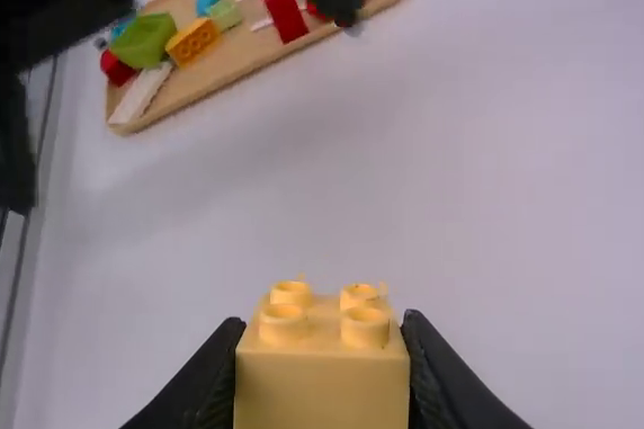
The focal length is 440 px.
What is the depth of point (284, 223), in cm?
35.4
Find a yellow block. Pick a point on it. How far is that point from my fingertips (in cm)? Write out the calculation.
Where the fingertips would meet: at (320, 338), depth ≈ 9.5 cm
Yellow block: at (185, 46), depth ≈ 52.1 cm
Ahead = object depth - fingertip depth = 52.1 - 9.5 = 42.6 cm
Right of the fingertips ≈ -15.8 cm
Down from the fingertips ≈ -18.8 cm
Total distance = √(ahead² + right² + down²) = √(42.6² + (-15.8)² + (-18.8)²) = 49.2 cm
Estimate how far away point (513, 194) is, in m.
0.305
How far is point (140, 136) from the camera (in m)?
0.483
